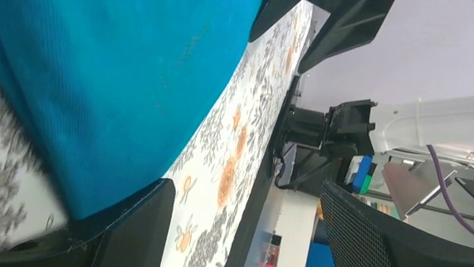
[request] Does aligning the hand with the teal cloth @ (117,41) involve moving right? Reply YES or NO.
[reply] NO.
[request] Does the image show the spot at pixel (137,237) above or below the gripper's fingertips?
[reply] Below.
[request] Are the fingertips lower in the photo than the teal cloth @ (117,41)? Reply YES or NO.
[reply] YES.
